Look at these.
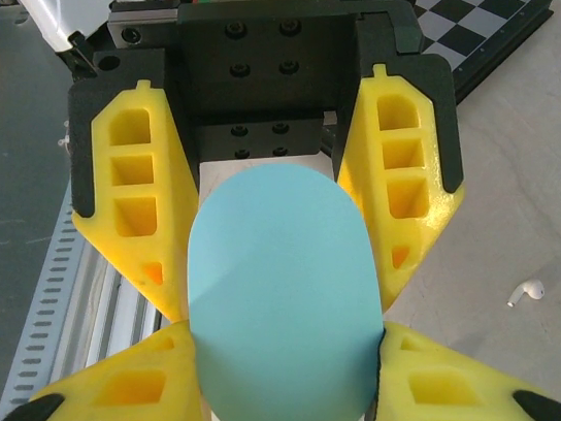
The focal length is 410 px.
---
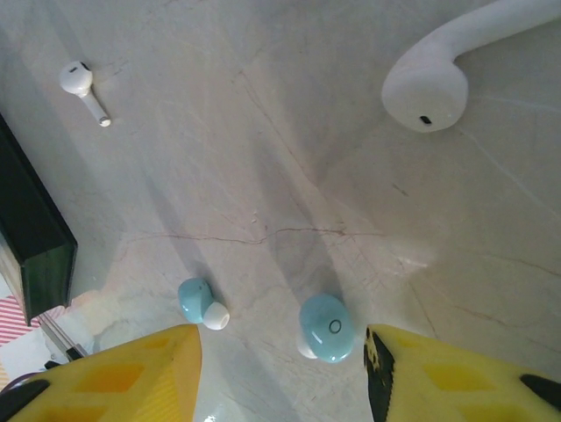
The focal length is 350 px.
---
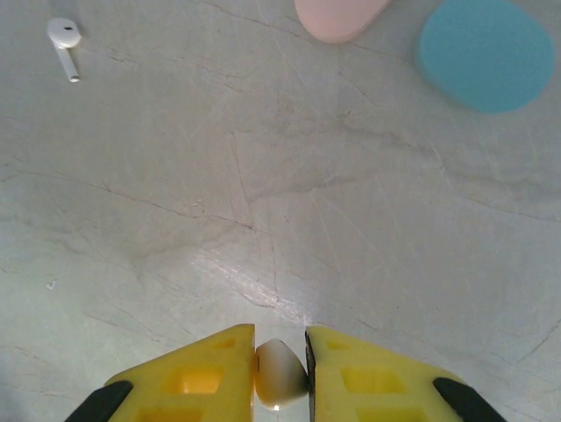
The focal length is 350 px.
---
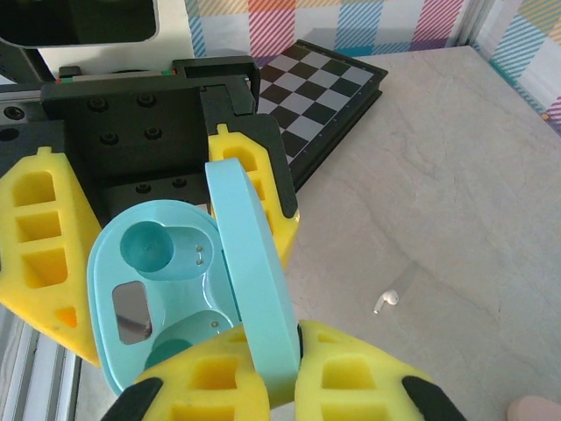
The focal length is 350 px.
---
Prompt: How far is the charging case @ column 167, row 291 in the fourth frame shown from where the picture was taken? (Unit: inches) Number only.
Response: 4

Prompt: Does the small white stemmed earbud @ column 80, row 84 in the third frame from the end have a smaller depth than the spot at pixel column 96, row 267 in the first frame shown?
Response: Yes

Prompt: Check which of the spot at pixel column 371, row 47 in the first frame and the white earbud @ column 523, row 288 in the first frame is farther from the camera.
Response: white earbud @ column 523, row 288 in the first frame

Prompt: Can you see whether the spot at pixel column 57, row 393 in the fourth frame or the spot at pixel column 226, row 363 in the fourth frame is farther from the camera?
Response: spot at pixel column 57, row 393 in the fourth frame

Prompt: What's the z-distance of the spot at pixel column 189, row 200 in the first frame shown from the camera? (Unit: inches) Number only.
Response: 5

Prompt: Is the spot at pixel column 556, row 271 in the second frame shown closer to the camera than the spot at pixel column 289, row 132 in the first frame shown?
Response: Yes

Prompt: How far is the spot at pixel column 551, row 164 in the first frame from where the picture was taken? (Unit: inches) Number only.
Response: 16

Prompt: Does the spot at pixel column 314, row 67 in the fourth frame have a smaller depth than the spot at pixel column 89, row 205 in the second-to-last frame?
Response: No

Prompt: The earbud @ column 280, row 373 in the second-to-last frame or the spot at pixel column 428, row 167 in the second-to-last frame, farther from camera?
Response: spot at pixel column 428, row 167 in the second-to-last frame

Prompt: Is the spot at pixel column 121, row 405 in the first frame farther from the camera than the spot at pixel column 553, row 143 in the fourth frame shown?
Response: No

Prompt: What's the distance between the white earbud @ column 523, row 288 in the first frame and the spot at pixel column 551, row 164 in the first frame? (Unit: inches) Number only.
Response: 6

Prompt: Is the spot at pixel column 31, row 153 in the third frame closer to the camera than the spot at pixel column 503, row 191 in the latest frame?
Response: Yes

